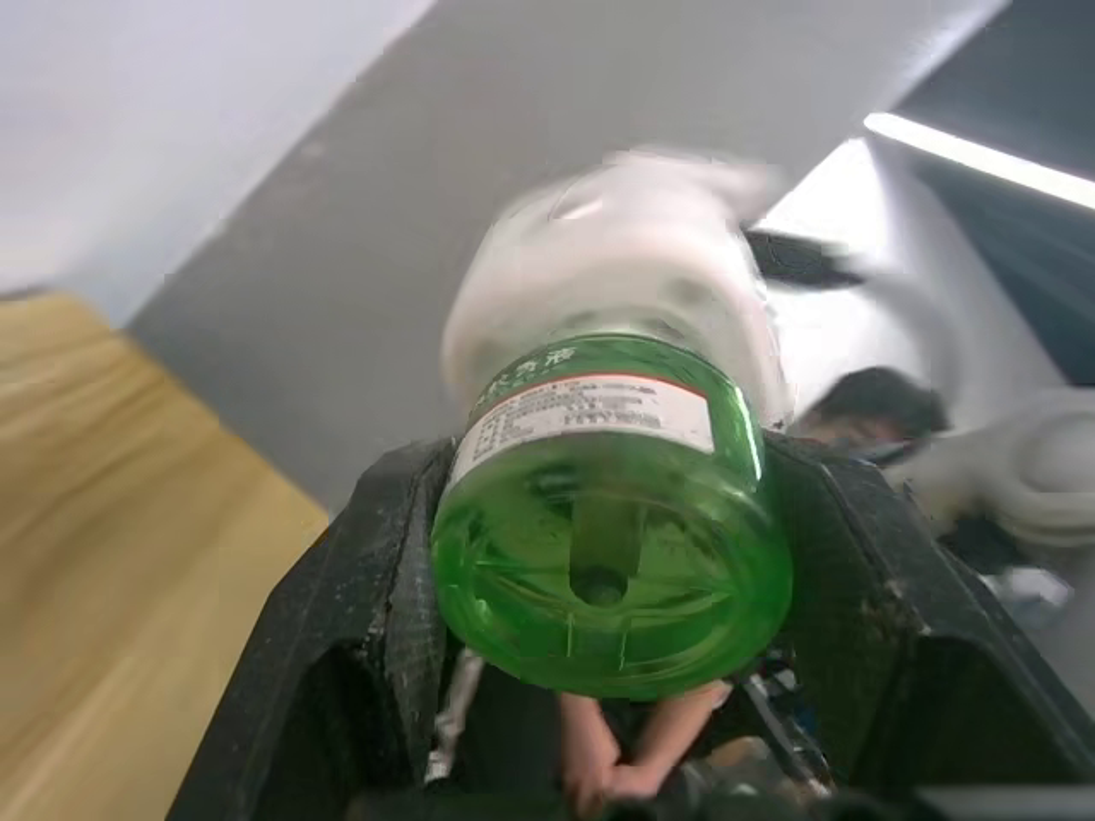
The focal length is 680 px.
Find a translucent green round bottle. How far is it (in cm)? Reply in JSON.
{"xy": [613, 563], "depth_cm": 8.0}
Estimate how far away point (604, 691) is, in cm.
9.2
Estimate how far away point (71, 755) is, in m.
0.269
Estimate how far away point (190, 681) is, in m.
0.336
